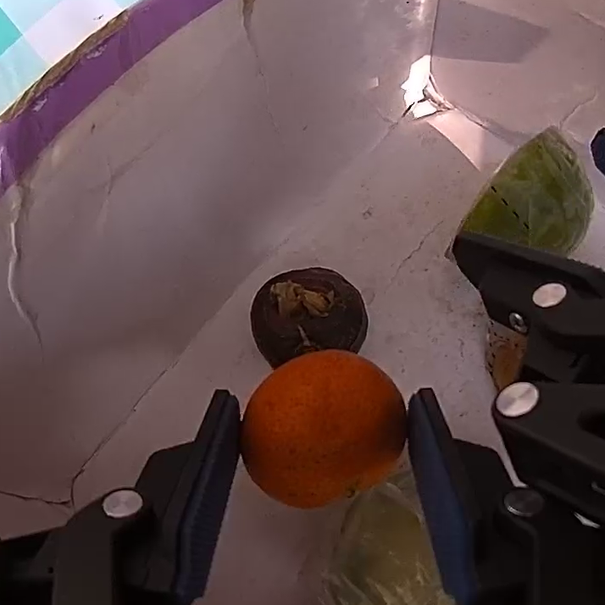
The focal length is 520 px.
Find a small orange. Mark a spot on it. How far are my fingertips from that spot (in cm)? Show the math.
Where the fingertips would meet: at (324, 413), depth ~ 13.1 cm
Small orange: at (325, 421), depth ~ 10.2 cm
Forward = object depth - fingertip depth = 10.2 - 13.1 = -2.9 cm
Right of the fingertips ~ 0.0 cm
Down from the fingertips ~ -0.6 cm
Straight-line distance = sqrt(forward**2 + right**2 + down**2) = sqrt((-2.9)**2 + 0.0**2 + (-0.6)**2) = 3.0 cm
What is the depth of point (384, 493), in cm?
14.5
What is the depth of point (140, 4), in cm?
10.6
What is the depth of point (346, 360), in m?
0.112
